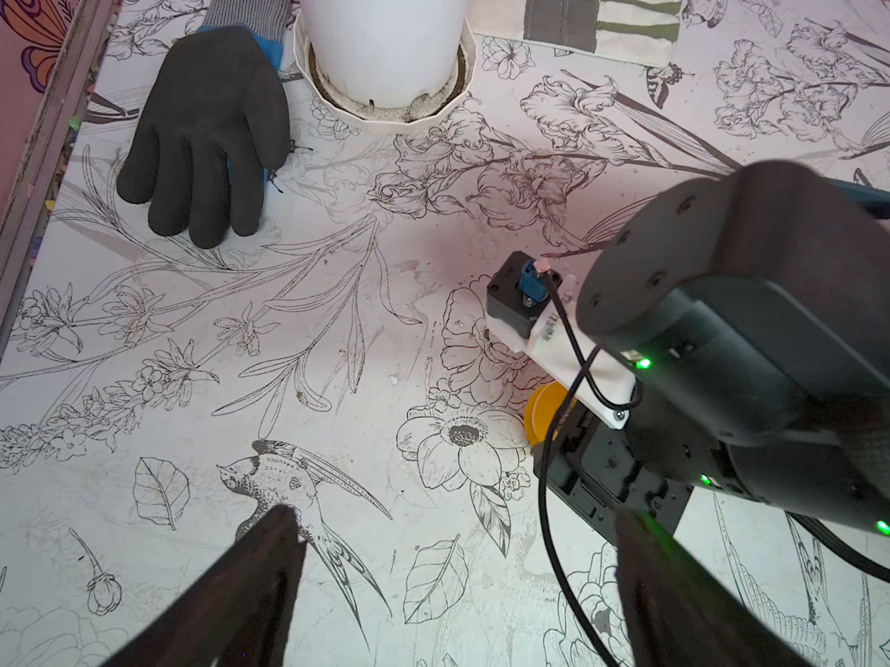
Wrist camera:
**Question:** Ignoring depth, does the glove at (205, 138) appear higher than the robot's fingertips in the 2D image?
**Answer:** Yes.

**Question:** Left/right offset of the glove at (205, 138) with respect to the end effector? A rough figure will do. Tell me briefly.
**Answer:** Looks like 20 centimeters left.

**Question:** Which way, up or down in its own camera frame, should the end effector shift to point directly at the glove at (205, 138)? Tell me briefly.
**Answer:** Up, in its own frame.

